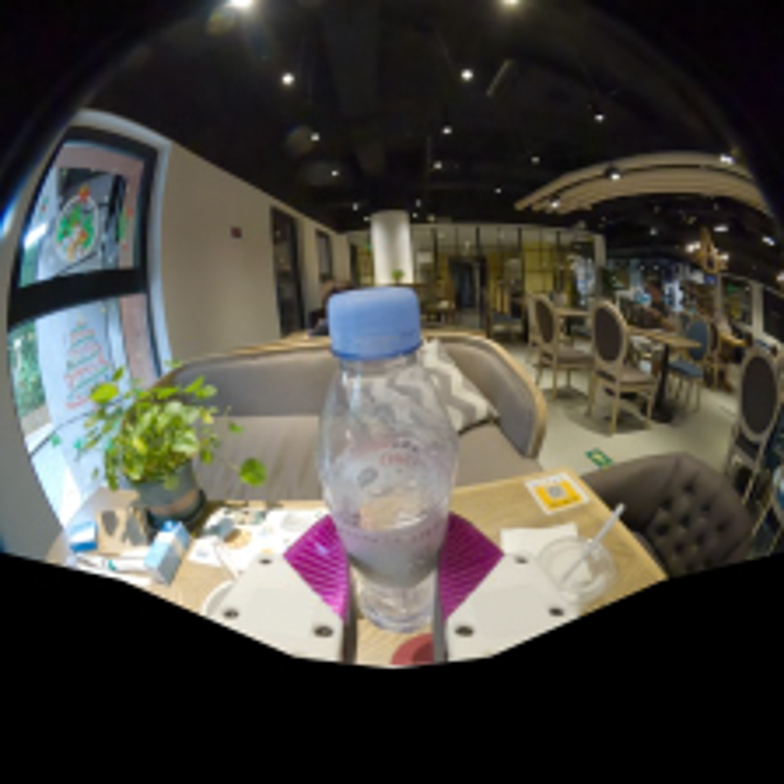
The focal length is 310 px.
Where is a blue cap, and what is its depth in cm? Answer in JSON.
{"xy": [369, 323], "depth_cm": 7.4}
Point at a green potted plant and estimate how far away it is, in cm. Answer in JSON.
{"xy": [152, 439], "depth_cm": 35.2}
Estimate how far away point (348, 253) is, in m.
5.883
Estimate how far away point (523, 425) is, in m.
1.001
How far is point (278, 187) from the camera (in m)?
2.926
